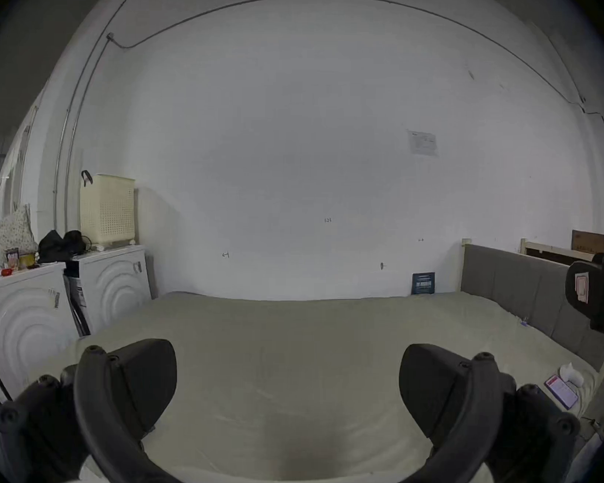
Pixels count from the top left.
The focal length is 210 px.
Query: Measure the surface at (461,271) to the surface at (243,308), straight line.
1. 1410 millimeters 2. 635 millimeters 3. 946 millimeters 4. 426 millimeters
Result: 1
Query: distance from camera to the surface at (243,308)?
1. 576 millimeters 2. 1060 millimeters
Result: 2
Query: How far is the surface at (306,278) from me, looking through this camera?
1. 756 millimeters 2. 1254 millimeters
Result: 2
